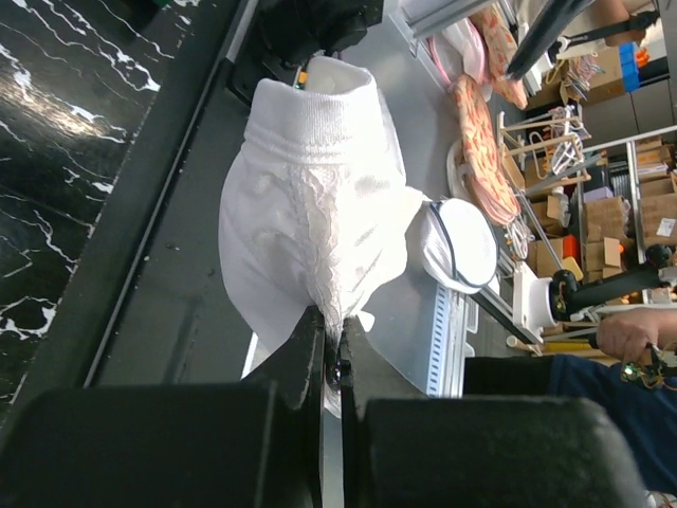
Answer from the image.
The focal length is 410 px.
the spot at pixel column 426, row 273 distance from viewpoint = 68 cm
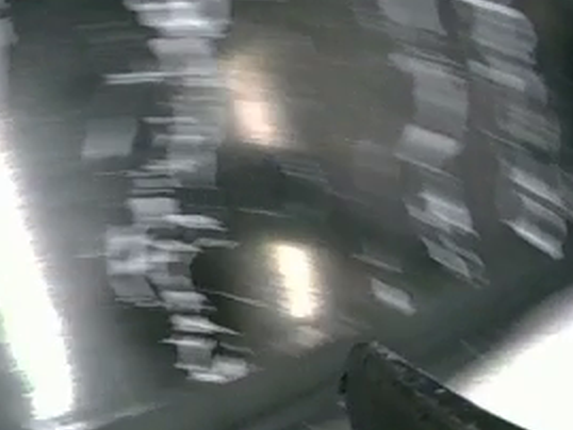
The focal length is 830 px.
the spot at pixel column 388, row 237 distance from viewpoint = 44 cm
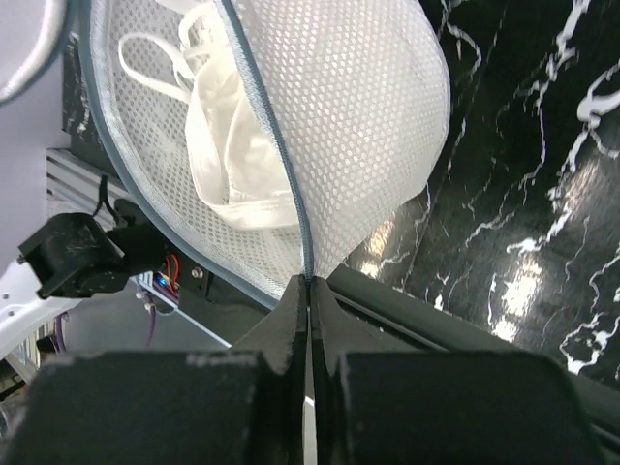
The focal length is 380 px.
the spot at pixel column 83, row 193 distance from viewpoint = 59 cm
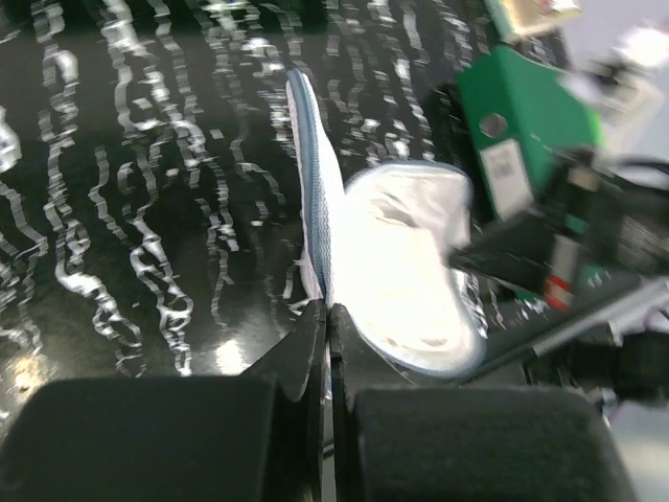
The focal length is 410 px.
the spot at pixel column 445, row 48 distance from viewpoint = 56 cm
